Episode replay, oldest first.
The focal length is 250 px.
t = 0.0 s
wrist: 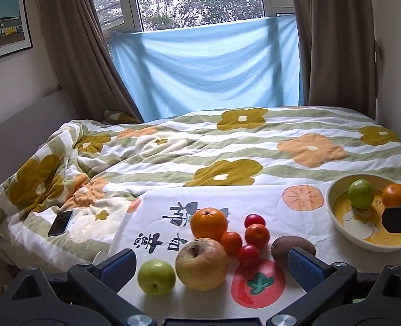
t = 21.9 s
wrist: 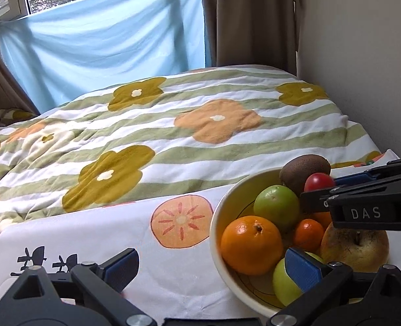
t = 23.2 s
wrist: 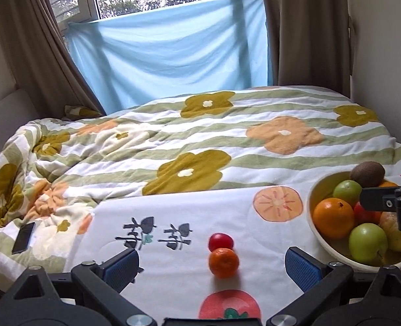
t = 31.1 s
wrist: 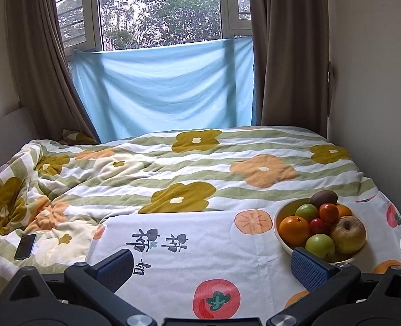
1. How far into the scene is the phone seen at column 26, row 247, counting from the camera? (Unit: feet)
2.4 ft
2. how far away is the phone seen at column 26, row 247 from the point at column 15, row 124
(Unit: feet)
3.3 ft
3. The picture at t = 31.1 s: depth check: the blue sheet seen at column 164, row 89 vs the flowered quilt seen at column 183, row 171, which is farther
The blue sheet
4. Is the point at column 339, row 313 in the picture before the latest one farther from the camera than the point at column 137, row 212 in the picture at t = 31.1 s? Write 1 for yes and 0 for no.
0
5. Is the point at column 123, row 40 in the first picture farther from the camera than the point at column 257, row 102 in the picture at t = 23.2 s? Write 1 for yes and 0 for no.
1
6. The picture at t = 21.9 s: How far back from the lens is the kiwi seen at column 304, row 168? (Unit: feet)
0.9 ft
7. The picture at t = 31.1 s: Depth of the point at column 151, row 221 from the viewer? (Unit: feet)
1.8 ft
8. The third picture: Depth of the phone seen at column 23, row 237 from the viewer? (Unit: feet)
2.2 ft
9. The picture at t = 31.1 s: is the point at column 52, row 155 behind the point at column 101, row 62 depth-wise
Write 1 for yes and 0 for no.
0
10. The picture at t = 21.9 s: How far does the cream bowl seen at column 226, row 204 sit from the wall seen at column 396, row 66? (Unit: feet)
2.8 ft
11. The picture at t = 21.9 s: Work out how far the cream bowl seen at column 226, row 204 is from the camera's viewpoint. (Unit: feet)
0.9 ft
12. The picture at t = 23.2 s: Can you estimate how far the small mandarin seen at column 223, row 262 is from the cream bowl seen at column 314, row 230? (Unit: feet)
0.4 ft
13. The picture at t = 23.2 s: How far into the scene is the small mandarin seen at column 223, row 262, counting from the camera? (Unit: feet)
0.9 ft
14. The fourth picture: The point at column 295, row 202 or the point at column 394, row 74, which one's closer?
The point at column 295, row 202
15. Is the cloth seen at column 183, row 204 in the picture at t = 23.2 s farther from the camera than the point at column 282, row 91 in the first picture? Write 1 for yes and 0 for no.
0
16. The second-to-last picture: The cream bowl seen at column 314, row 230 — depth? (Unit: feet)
0.9 ft
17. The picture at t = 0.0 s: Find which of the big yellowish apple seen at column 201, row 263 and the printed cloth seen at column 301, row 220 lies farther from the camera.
The printed cloth
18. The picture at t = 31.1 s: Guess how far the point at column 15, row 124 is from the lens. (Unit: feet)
4.2 ft
